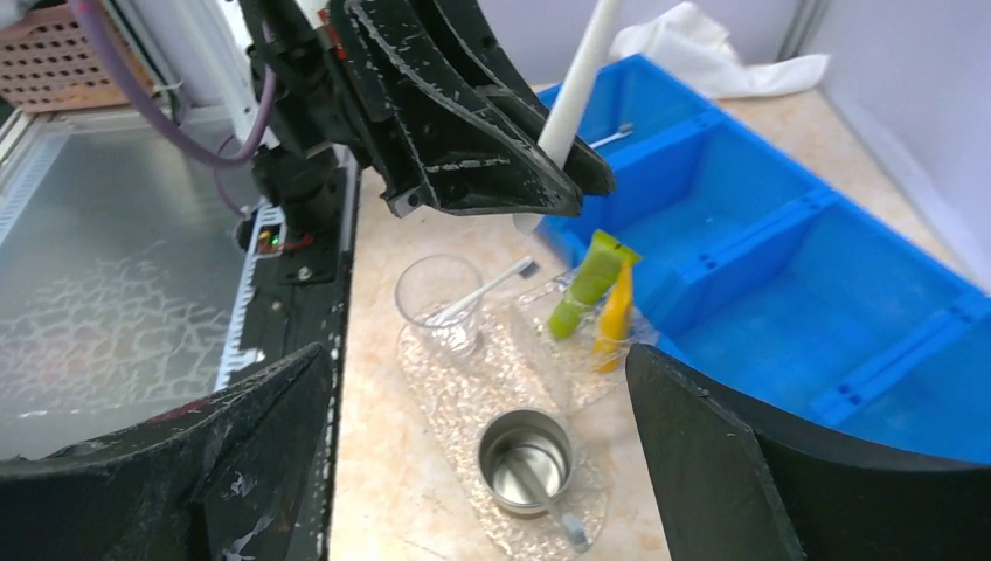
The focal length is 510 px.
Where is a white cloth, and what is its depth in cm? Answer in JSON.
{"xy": [683, 40], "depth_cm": 71.1}
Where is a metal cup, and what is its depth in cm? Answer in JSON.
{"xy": [525, 433], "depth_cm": 44.2}
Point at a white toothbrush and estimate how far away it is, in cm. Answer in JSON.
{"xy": [452, 312], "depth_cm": 57.0}
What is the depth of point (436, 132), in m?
0.226
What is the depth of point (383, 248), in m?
0.635
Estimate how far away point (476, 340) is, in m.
0.550
